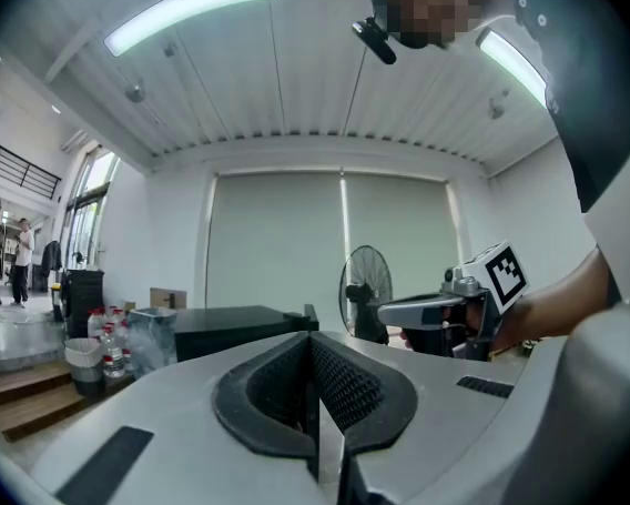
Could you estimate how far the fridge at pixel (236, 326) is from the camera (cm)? Roughly 41.2 centimeters.
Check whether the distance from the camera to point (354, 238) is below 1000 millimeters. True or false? False
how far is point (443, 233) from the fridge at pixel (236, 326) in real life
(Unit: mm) Close to 2760 millimeters.
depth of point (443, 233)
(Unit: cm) Looks like 214.6 centimeters.
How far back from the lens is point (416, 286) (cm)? I'd estimate 201.8 centimeters.
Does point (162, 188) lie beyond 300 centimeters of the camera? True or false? False
